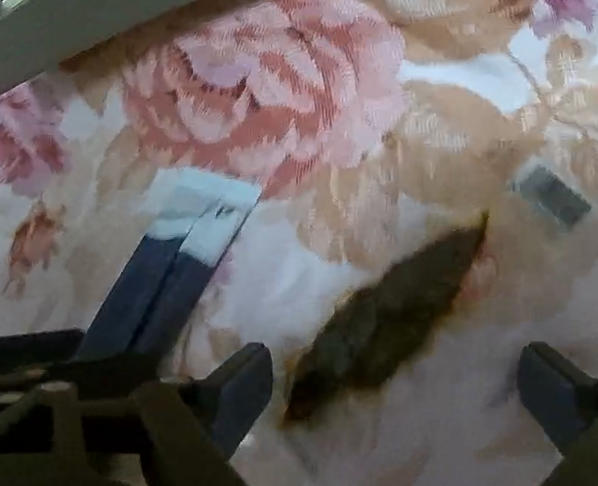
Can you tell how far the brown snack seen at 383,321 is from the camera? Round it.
Around 17 centimetres.

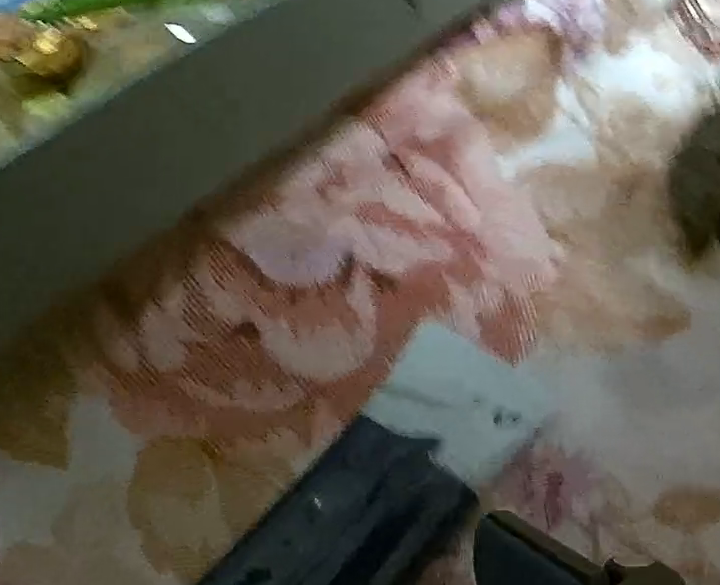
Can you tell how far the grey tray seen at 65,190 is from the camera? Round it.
Around 13 centimetres.

